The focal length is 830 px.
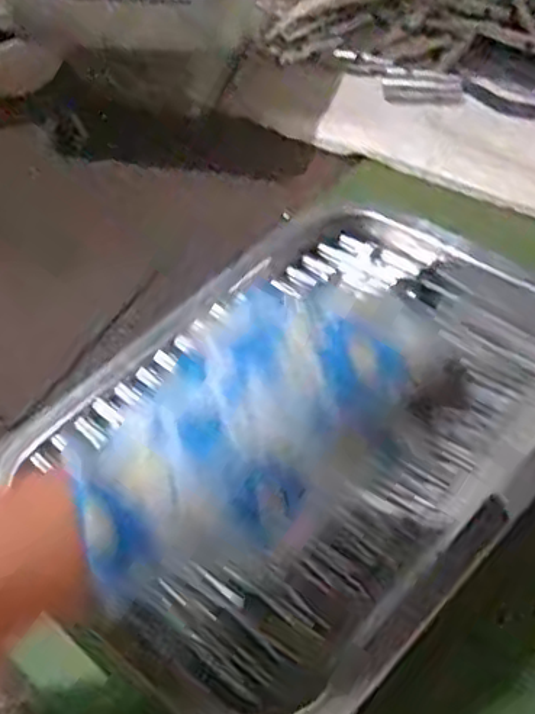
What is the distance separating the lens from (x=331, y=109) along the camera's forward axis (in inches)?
21.89

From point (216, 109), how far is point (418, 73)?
0.137 metres

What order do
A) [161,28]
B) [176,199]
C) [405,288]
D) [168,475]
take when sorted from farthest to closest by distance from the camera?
1. [176,199]
2. [161,28]
3. [405,288]
4. [168,475]

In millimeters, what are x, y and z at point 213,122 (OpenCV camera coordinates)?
(-37, -158, 569)

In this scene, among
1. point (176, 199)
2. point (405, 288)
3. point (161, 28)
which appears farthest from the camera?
point (176, 199)

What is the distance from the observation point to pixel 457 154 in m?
0.517

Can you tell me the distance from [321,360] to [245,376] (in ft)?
0.079

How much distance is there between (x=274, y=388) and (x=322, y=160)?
0.319 m

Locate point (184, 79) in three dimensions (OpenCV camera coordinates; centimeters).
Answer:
(-5.5, -18.2, 55.5)

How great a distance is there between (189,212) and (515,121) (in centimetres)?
22.3

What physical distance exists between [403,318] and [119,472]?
106mm

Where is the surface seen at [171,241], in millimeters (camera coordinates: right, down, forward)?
(-69, -82, 601)

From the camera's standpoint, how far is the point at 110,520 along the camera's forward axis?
0.808 ft

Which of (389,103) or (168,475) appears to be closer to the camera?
(168,475)

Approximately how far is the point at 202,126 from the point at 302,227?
0.155 meters

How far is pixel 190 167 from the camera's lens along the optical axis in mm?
582

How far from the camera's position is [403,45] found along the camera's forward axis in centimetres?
59.0

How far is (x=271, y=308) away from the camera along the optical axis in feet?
0.932

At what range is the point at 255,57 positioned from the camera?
0.599 m

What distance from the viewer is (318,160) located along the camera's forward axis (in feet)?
1.785

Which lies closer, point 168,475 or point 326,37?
point 168,475

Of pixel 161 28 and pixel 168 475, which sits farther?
pixel 161 28

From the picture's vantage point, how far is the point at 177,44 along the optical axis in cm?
54.5
